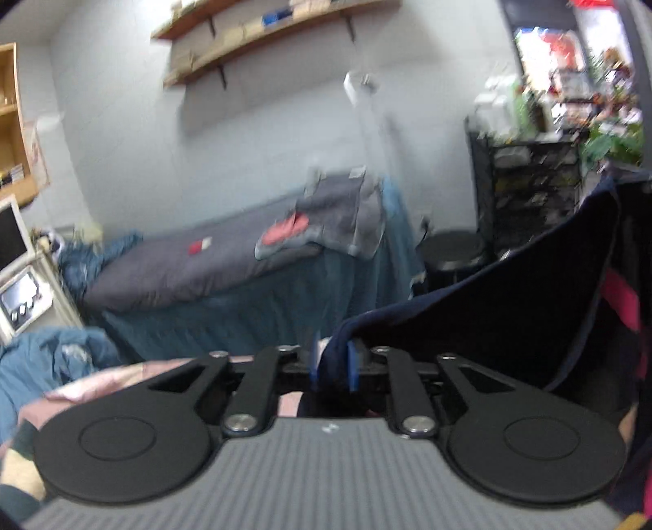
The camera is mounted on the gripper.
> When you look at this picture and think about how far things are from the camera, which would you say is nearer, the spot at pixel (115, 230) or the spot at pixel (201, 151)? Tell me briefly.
That's the spot at pixel (201, 151).
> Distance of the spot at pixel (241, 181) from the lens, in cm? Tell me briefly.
Around 159 cm.
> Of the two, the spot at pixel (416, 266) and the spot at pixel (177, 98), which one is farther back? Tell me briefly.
It would be the spot at pixel (177, 98).
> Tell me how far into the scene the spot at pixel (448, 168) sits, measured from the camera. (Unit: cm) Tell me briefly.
It's about 129 cm away.
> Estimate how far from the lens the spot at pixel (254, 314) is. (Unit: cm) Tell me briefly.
The spot at pixel (254, 314) sits about 99 cm away.
